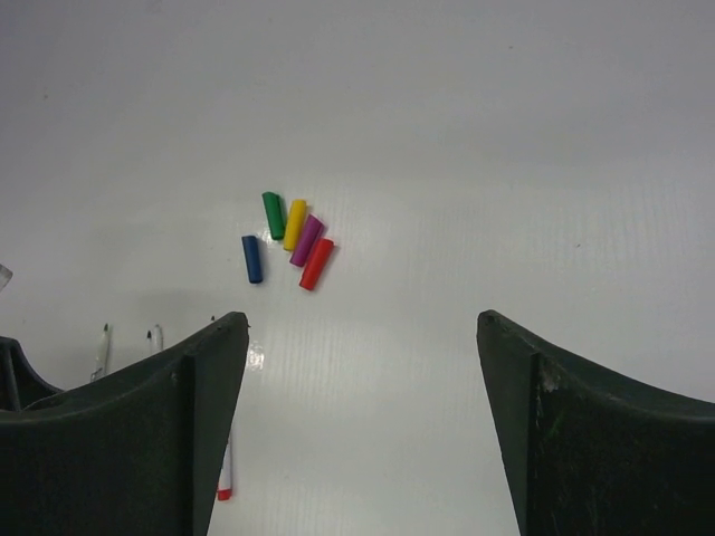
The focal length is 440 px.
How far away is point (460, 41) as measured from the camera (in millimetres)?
345

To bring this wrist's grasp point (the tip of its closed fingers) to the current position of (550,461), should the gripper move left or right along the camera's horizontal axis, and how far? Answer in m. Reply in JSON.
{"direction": "right", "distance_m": 0.040}

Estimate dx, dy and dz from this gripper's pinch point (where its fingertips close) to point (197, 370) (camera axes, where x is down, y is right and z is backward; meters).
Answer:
(0.007, -0.039, 0.045)

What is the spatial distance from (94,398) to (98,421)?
0.040 feet

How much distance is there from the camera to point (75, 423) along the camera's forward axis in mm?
61

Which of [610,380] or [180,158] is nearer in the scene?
[610,380]

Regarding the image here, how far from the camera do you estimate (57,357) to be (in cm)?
41.6

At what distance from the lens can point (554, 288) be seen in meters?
0.281

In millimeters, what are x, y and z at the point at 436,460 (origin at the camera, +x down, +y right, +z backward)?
(120, 46, -282)

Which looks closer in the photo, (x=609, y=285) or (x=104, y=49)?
(x=609, y=285)

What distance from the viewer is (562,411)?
0.086 m

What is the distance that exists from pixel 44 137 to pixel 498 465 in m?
0.583

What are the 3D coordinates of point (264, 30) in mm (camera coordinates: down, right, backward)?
(-236, -98, -422)

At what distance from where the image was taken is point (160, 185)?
0.422 meters

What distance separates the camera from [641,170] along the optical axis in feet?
0.914

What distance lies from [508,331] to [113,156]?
1.549 feet

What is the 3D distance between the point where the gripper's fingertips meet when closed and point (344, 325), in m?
0.177

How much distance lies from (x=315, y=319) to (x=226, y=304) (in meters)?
0.084

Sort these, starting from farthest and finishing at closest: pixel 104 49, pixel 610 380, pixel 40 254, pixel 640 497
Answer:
pixel 104 49
pixel 40 254
pixel 610 380
pixel 640 497

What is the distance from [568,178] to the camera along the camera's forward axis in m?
0.293

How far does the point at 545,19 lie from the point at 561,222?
161mm

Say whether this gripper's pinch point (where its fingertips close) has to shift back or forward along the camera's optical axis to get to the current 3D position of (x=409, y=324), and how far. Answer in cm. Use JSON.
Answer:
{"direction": "forward", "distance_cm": 15.8}

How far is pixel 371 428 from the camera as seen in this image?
30.1 centimetres

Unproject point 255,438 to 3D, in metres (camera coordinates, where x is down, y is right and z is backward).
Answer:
(0.123, -0.082, -0.328)

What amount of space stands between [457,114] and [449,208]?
2.98 inches

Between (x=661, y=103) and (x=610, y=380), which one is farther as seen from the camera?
(x=661, y=103)

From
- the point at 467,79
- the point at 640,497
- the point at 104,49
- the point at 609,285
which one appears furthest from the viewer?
the point at 104,49
